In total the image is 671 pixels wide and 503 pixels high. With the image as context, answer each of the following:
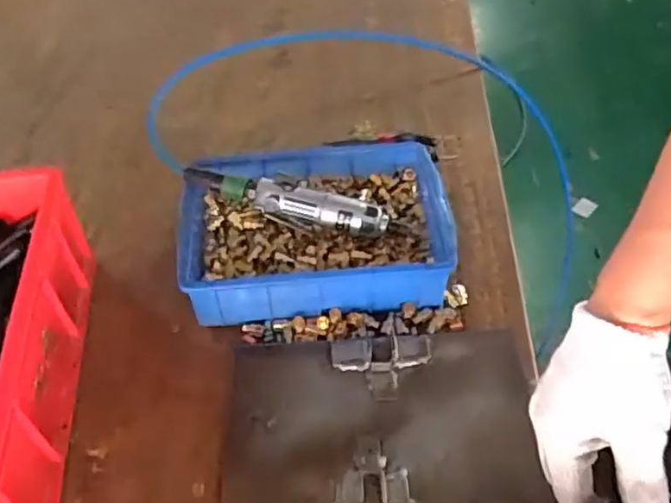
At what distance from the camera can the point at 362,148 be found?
0.768m

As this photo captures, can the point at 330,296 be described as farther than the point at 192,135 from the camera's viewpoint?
No

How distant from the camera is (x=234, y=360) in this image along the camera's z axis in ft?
2.138

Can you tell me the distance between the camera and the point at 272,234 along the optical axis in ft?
2.442

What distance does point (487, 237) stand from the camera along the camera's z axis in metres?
0.784

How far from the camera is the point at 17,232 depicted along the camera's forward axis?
0.678 metres

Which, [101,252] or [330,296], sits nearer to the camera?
[330,296]

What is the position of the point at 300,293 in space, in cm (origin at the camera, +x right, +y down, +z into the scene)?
(-3.7, 4.4, 66.5)

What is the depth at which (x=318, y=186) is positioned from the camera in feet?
2.555

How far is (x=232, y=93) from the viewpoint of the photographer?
987mm

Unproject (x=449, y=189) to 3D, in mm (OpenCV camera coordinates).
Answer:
(153, -84, 857)

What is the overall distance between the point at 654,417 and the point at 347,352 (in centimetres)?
31.1

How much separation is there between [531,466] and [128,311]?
1.502 feet

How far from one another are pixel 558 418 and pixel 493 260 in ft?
1.155

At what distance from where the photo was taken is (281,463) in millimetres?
590

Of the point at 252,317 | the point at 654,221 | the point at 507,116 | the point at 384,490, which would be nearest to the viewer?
the point at 654,221

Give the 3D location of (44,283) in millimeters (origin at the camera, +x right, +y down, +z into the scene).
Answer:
(-287, 32, 617)

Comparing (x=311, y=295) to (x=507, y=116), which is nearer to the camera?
(x=311, y=295)

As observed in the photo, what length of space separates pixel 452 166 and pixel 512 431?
39.0 centimetres

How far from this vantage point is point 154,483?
595mm

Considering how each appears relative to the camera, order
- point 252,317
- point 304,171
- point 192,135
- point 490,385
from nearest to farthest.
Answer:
point 490,385
point 252,317
point 304,171
point 192,135

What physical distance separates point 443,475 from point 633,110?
5.192ft

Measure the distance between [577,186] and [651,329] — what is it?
1.508 meters
